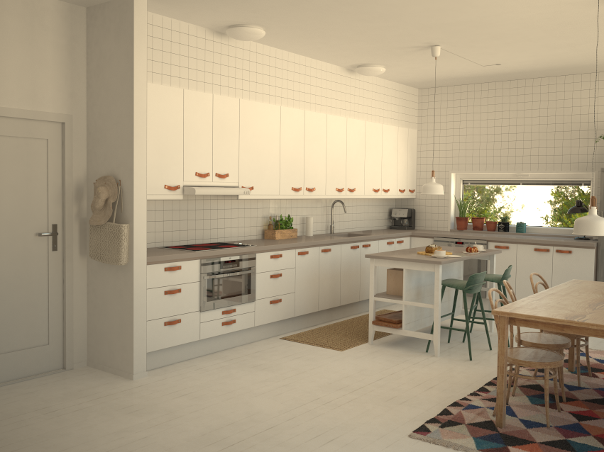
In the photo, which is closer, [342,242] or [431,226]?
[342,242]

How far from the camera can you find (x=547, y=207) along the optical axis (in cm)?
786

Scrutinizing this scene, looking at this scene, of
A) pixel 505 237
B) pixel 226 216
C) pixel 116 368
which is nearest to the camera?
pixel 116 368

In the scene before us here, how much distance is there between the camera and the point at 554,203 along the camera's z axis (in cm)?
781

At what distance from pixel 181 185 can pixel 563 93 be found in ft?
15.9

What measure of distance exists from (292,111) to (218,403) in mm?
3349

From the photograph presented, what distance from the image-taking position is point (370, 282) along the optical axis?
5971 mm

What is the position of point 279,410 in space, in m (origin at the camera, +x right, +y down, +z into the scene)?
(-0.15, 1.23, 4.21)

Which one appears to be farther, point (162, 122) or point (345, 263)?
point (345, 263)

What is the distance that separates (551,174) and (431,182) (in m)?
2.45

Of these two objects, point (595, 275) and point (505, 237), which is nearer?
point (595, 275)

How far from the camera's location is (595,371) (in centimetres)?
513

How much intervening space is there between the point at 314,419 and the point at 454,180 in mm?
5267

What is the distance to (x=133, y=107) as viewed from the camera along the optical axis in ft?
15.5

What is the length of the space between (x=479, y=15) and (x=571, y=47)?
1.59 meters

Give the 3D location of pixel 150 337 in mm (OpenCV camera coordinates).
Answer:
(-1198, 882, 5014)

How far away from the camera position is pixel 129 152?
15.7 ft

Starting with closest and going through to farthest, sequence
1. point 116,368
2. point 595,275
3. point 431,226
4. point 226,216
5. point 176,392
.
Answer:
point 176,392 < point 116,368 < point 226,216 < point 595,275 < point 431,226

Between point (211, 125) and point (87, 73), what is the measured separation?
114 centimetres

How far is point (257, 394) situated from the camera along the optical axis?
4522mm

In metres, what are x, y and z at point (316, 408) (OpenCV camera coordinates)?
(0.10, 1.23, 4.25)

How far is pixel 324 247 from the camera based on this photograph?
6.78m

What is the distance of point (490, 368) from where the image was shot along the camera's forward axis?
5.22 metres
